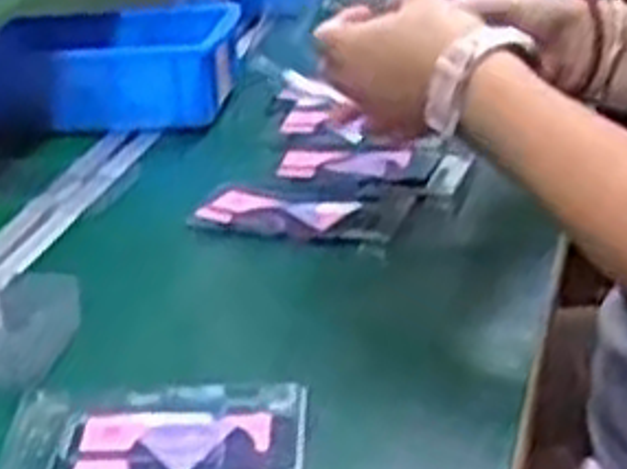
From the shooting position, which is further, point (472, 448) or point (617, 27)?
point (617, 27)

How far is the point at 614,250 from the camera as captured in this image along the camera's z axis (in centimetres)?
62.9

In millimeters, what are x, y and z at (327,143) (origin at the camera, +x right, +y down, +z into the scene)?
(9, -60, 934)

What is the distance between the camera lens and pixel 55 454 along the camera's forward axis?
588mm

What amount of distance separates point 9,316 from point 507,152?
25.0cm

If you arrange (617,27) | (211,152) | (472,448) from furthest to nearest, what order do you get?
(211,152)
(617,27)
(472,448)

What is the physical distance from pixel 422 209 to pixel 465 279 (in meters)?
0.070

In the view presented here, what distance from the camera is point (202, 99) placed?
3.307 feet

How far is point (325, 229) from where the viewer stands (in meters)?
0.811

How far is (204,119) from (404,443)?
0.427 metres

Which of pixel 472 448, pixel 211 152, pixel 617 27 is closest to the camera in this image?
pixel 472 448

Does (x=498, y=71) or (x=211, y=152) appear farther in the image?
(x=211, y=152)

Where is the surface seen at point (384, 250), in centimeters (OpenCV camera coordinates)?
(3.9, 0.9, 79.2)

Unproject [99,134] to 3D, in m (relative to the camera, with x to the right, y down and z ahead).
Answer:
(-0.153, -0.072, 1.012)

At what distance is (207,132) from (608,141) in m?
0.418

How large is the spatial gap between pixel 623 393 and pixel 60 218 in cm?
35.0

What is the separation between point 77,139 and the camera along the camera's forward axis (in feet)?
3.308

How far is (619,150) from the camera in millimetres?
636

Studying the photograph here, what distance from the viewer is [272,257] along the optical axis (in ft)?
2.678

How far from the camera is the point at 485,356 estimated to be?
69.4 centimetres

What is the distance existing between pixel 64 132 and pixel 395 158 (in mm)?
258

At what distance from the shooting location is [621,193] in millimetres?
620
